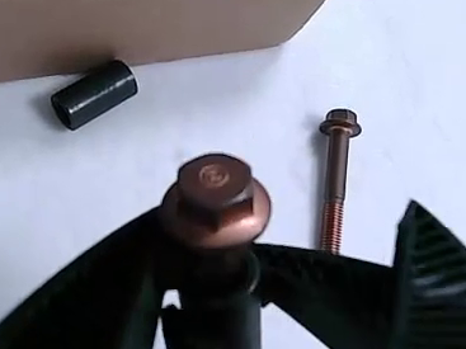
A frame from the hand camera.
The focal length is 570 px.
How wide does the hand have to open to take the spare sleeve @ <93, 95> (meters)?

0.018

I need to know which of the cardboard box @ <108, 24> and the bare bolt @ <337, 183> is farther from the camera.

bare bolt

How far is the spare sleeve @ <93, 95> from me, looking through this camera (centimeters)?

24.4

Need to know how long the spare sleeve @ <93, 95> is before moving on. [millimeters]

36

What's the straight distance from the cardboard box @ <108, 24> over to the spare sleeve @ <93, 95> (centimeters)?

3.2

